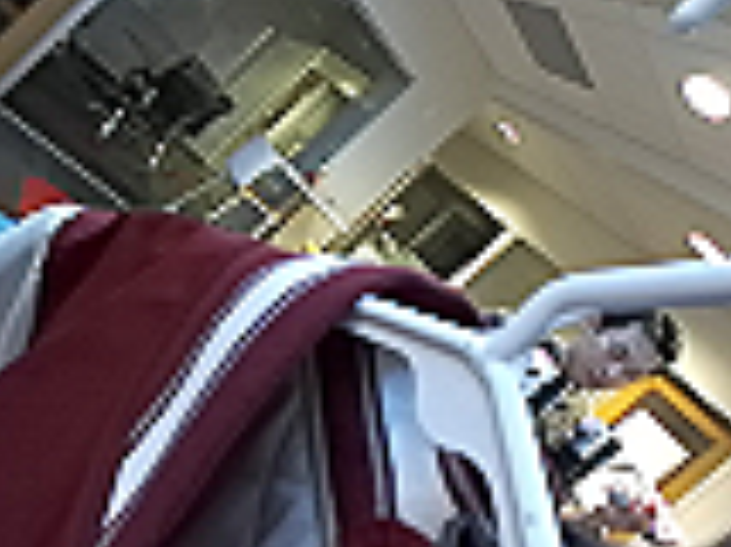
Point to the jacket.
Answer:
(126, 434)

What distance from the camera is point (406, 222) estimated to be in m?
4.35

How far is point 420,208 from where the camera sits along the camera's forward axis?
433.9 centimetres

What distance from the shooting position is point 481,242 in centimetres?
438.3

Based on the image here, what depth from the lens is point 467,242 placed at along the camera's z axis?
4.38 metres

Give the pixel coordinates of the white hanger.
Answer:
[618,283]

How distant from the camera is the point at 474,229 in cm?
437.0

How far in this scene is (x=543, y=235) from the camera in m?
4.31

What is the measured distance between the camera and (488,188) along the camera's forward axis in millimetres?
4346
